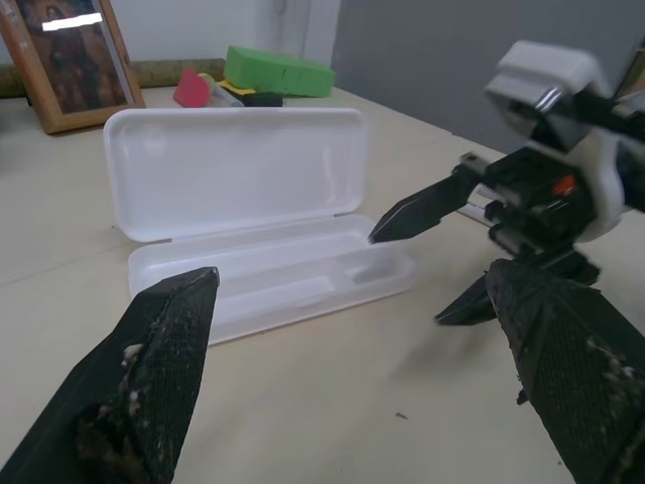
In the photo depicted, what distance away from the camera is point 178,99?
2.019ft

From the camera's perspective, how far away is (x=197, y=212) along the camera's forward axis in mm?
304

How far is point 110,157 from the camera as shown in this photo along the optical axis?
0.842ft

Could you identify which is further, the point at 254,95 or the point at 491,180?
the point at 254,95

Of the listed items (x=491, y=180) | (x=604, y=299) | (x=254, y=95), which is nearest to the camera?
(x=604, y=299)

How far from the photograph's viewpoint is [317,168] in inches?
13.65

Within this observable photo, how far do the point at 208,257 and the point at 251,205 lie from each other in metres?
0.058

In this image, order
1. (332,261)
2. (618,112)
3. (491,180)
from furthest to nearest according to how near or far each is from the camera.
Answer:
(332,261) > (491,180) > (618,112)

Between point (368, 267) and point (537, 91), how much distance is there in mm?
174

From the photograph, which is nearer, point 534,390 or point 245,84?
point 534,390

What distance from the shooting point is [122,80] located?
507 mm

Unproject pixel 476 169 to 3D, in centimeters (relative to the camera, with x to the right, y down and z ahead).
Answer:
(9.2, -4.5, 23.6)

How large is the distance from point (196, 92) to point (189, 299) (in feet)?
1.968

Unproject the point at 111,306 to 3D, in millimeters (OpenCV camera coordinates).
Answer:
(-134, 39, 249)

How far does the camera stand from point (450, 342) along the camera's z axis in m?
0.264

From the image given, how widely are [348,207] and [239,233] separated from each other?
4.35 inches

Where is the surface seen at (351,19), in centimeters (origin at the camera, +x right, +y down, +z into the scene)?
(6.7, -52.4, 90.9)

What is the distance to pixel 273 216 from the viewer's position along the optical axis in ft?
1.123

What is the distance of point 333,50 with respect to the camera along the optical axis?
37.70 inches

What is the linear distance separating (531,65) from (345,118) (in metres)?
0.183

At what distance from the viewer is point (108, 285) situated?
10.36 inches

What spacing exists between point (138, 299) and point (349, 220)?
0.296m

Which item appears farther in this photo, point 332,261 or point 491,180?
point 332,261
